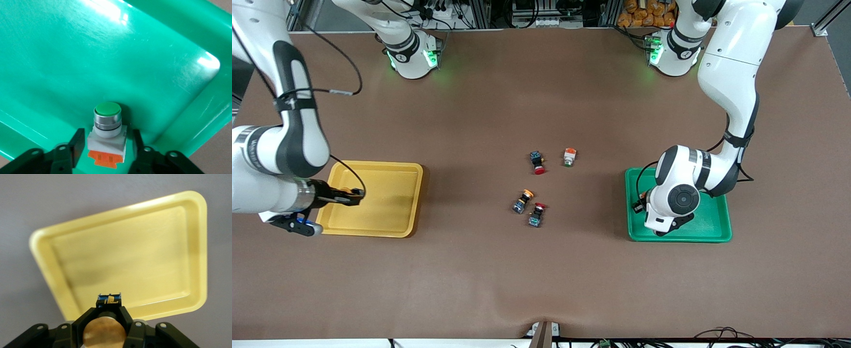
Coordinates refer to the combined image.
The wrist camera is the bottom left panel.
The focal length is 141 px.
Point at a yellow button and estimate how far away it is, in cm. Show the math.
Pixel: (105, 330)
Edges: (83, 332), (125, 332)
Apparent span = 125 - 83 = 42 px
Real span ≈ 3.8 cm
Distance from the camera = focal length · real span / apparent span = 141 · 3.8 / 42 = 12.8 cm
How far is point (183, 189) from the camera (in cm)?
25.5
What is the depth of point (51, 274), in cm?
29.9
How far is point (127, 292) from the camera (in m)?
0.34
